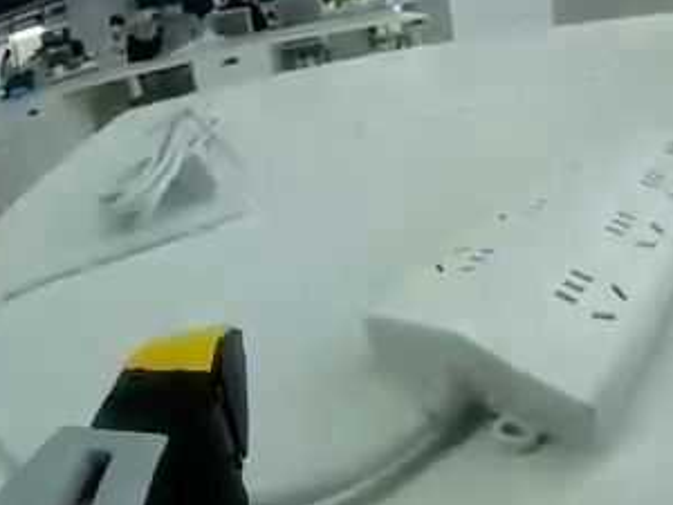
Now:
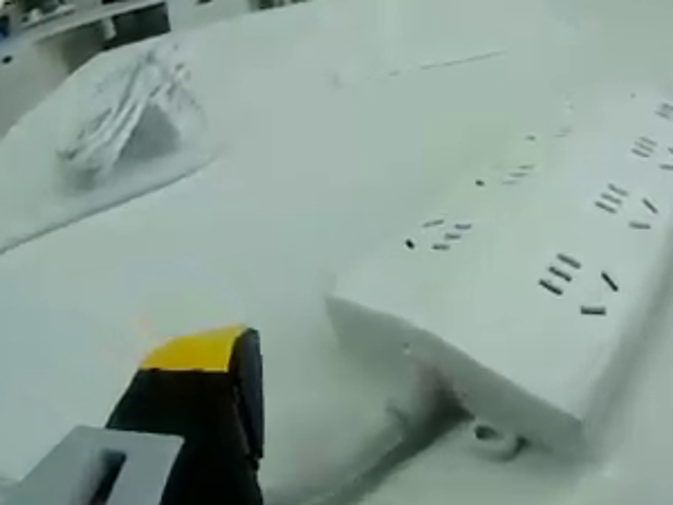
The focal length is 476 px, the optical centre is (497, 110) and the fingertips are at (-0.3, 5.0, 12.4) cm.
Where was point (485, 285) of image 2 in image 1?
[506, 298]
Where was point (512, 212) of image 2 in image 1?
[530, 237]
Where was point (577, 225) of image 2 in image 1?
[589, 246]
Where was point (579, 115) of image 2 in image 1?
[591, 153]
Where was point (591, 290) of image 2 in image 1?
[601, 299]
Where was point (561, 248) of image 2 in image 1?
[575, 265]
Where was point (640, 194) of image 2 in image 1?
[647, 218]
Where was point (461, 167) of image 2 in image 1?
[483, 203]
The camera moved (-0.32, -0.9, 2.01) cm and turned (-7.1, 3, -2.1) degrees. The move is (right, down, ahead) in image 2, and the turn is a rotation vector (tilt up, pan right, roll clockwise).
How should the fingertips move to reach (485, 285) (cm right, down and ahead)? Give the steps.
Same point in image 1: (506, 298)
Lens distortion: small
Without the rotation = (506, 298) rotated by (7.1, -3, 2.1) degrees = (476, 233)
Shift in y = 233 − 285 = -52 px
Pixels from centre = 233 − 110 = 123 px
Depth = (focal length × move down − pixels from centre × move ahead) / shift = (476 × (-0.9) − 123 × 2.01) / (-52) = (-428.4 − 247.23) / (-52) = -675.63 / (-52) = 13.0 cm
Right of the camera ≈ -0.3 cm
Down from the camera ≈ 5.0 cm
From the fingertips = (right, down, depth) − fingertips = (-0.3, 5.0, 13.0) − (-0.3, 5.0, 12.4) = (0.0, 0.0, 0.6) cm
Would the fingertips close on that exact spot? maybe
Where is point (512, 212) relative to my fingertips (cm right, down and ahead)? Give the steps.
Same point in image 1: (530, 237)
Lens distortion: too large to triangulate
Depth ≈ 16.6 cm
Right of the camera = (x − centre x) × depth / focal length = (512 − 497) × 16.6 / 476 = 0.5 cm
Down from the camera = (y − centre y) × depth / focal length = (212 − 110) × 16.6 / 476 = 3.6 cm
From the fingertips = (right, down, depth) − fingertips = (0.5, 3.6, 16.6) − (-0.3, 5.0, 12.4) = (0.8, -1.4, 4.2) cm
Would the fingertips close on that exact spot? no
